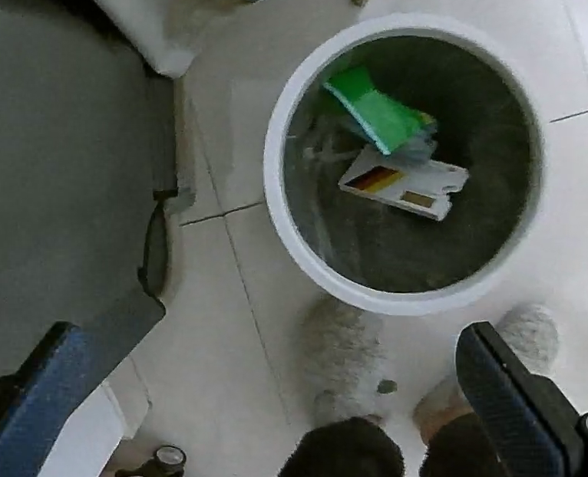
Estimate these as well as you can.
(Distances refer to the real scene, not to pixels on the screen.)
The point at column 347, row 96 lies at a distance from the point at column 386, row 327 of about 38.5 centimeters.
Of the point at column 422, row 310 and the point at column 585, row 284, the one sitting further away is the point at column 585, row 284.
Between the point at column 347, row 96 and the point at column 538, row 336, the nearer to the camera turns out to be the point at column 347, row 96.
